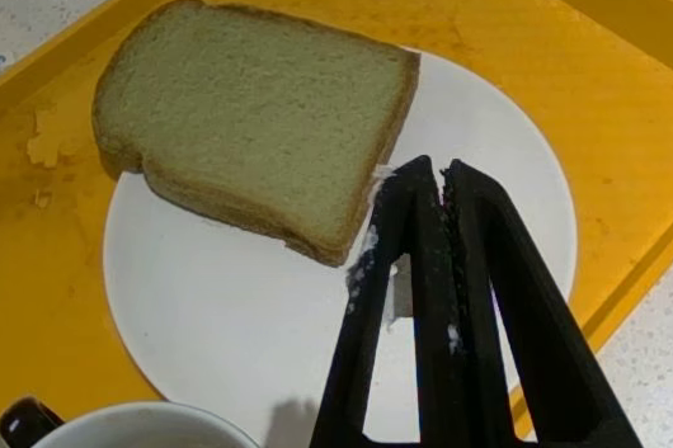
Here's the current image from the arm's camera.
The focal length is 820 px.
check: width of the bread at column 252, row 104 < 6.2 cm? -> no
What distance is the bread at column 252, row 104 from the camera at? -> About 37.6 cm from the camera.
